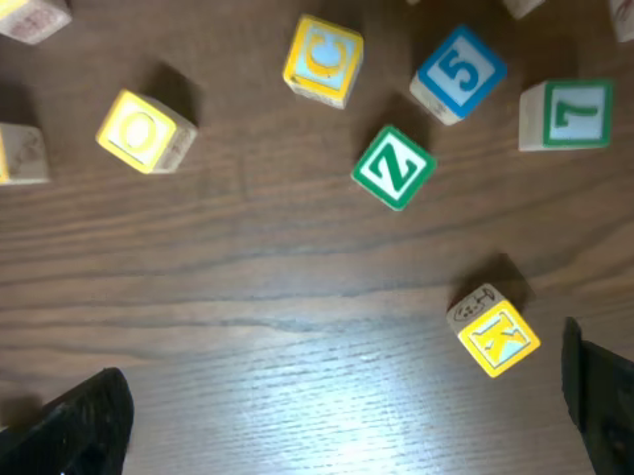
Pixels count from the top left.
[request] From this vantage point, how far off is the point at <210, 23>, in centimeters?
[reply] Approx. 22.7 centimeters
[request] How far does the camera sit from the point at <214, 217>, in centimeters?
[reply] Approx. 24.3 centimeters
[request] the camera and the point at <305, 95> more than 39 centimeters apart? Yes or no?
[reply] No
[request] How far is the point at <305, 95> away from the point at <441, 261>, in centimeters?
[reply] Approx. 11.6 centimeters
